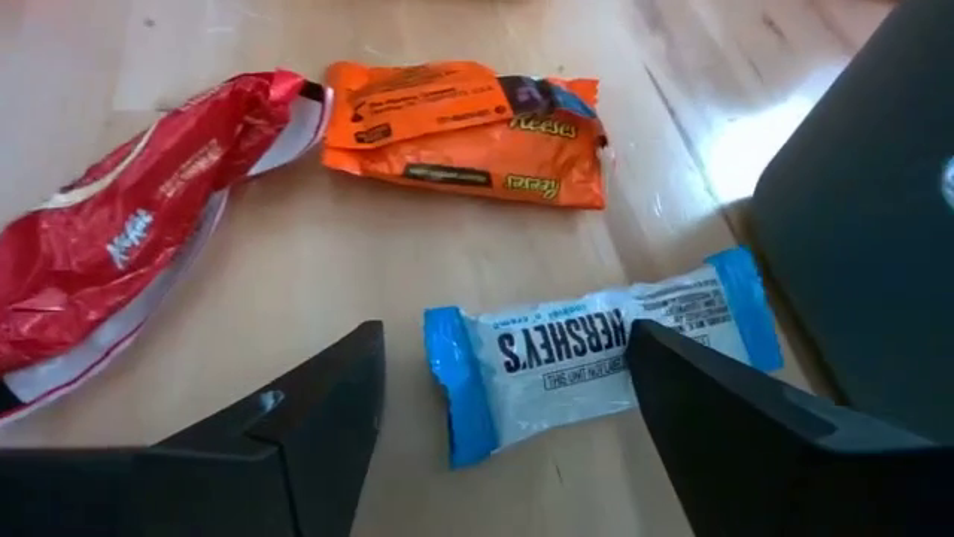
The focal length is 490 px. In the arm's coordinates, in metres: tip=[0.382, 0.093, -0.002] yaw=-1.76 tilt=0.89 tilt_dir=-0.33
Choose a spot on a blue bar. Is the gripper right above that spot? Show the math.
Blue bar: pixel (598, 358)
Going straight down, the gripper lands at: (521, 347)
Gap right in the picture ≈ 0.015 m
Gap up in the picture ≈ -0.004 m
Picture right, in the arm's axes = (cos(yaw), sin(yaw)) = (cos(-1.76), sin(-1.76)) = (-0.188, -0.982)
Picture up, in the arm's axes = (-sin(yaw), cos(yaw)) = (0.982, -0.188)
Move = gap right × picture right + gap up × picture up = 0.015 × (-0.188, -0.982) + (-0.004) × (0.982, -0.188) = (-0.007, -0.014) m
Target = tip + move = (0.382, 0.093) + (-0.007, -0.014) = (0.375, 0.079) m
Length of the move = √((-0.007)² + (-0.014)²) = 0.016 m
Lined up (within 0.02 m)? 0.016 < 0.02, so yes
